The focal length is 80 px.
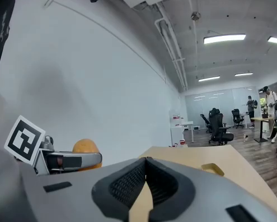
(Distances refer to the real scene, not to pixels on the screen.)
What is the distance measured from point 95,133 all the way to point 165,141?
58.05 inches

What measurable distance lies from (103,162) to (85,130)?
0.26 metres

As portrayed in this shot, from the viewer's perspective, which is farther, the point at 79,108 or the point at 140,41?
the point at 140,41

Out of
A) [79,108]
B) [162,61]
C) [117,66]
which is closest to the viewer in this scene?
[79,108]

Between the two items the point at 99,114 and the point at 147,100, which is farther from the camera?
the point at 147,100

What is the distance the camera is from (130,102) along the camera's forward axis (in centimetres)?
87.8

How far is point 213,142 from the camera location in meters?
2.11

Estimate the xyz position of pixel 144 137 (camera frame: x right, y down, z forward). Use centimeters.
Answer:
(7.3, 32.0, 100.6)

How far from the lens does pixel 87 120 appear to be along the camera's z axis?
0.49 m

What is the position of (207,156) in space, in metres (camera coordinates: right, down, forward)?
(0.605, 0.401, 0.548)

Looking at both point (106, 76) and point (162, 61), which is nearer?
point (106, 76)

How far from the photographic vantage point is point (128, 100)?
2.780 feet

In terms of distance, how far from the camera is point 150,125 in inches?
45.85

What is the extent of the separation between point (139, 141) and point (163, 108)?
1.08 metres

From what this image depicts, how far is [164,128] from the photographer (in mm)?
1665

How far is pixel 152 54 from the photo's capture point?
1.71 metres

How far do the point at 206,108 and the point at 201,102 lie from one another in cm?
44.7

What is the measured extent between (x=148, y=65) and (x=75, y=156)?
5.287 ft

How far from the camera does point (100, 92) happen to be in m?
0.60

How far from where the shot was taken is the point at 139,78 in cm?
109.1

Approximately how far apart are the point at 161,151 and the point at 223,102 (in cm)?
497.5

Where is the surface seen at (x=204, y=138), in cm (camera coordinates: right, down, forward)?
(263.1, 111.5, 272.2)

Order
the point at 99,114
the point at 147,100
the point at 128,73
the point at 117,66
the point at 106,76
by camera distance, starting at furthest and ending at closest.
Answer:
the point at 147,100
the point at 128,73
the point at 117,66
the point at 106,76
the point at 99,114
